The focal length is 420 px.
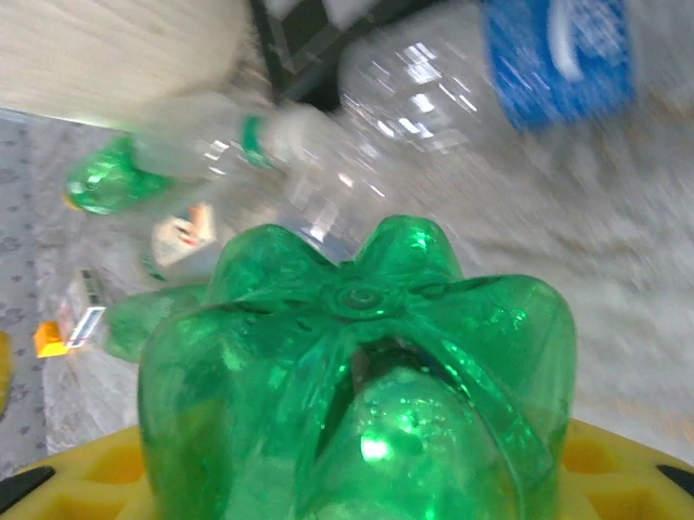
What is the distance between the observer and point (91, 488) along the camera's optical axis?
0.190 ft

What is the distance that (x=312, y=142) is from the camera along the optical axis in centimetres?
26.8

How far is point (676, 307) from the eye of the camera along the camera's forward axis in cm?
17.9

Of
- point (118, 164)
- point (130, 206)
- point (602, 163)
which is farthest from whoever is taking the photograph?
point (130, 206)

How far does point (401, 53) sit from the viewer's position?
0.19 meters

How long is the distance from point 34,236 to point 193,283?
493 mm

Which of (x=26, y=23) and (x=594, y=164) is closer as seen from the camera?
(x=594, y=164)

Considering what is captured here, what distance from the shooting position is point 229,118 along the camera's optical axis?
0.29 m

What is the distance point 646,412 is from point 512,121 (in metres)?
0.14

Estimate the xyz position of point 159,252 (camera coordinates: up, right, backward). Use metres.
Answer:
(0.006, -0.142, -0.317)

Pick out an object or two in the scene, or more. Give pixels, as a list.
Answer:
- green bottle (358, 347)

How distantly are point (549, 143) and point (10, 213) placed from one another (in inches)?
31.23

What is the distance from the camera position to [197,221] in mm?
285

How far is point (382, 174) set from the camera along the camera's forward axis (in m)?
0.22

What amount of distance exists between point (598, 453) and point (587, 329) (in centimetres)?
15.3

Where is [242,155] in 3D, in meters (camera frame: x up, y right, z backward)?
(0.072, -0.072, -0.289)

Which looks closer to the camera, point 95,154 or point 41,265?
point 95,154

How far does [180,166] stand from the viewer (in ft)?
1.03
